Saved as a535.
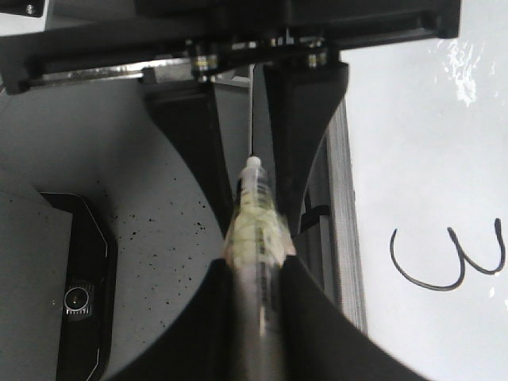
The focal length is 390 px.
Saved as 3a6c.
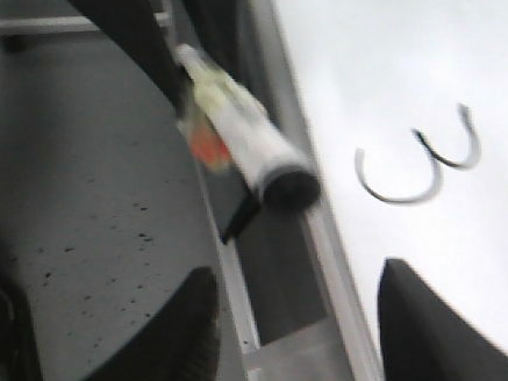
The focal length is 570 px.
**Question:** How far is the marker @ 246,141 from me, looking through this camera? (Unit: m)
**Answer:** I'd say 0.147 m.

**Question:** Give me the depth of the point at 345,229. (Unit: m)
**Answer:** Roughly 0.354 m from the viewpoint.

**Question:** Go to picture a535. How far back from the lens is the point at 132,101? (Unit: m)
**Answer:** The point at 132,101 sits about 1.247 m away.

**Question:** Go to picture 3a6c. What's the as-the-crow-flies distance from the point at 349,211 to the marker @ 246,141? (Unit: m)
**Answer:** I get 0.217 m.

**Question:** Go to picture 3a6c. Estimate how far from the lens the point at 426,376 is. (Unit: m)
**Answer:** 0.083 m from the camera.

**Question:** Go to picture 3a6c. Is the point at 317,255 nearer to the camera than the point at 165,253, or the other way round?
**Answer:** Closer: the point at 317,255

